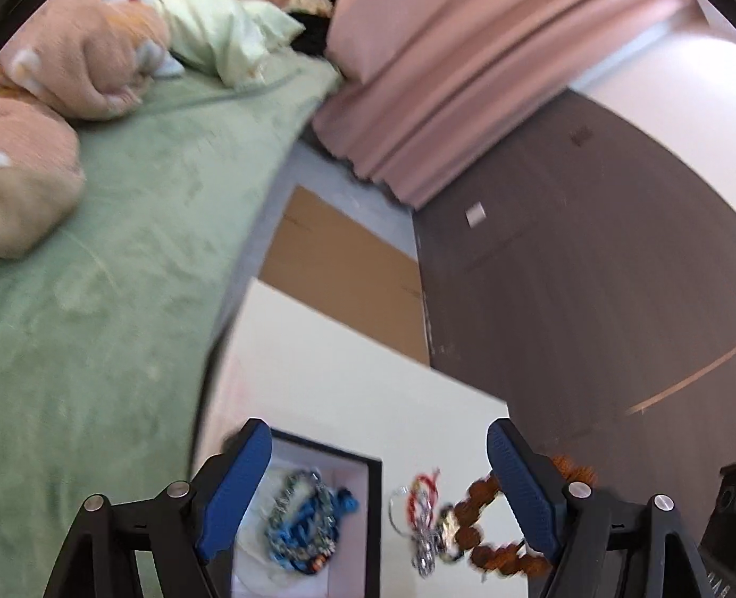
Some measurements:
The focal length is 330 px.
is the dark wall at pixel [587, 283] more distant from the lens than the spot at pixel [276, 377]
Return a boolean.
True
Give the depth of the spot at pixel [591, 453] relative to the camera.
About 58.4 cm
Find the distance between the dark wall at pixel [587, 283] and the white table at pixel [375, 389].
About 80.7 cm
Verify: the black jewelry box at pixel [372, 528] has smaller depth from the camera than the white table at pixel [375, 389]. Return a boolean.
True
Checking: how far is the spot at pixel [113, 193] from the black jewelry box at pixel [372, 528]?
About 37.2 cm
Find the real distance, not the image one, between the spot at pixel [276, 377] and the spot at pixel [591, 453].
About 75.0 cm
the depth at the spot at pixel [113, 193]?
About 23.8 cm
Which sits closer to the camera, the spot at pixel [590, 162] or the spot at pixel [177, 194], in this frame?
The spot at pixel [177, 194]
